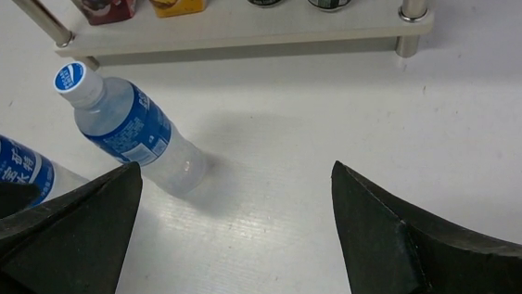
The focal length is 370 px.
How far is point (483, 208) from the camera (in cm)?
34.9
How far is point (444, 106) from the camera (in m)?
0.40
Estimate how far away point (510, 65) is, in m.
0.41
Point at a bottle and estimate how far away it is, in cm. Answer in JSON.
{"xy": [115, 113], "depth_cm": 29.9}
